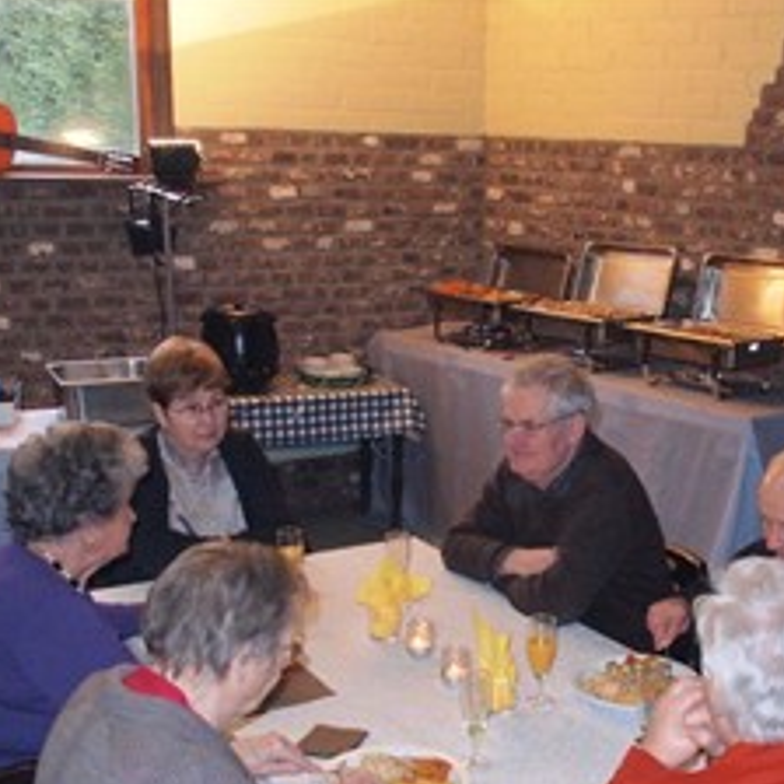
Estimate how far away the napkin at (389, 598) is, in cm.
271.7
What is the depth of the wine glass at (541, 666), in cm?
239.5
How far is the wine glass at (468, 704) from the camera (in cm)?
215.0
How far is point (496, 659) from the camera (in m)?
2.369
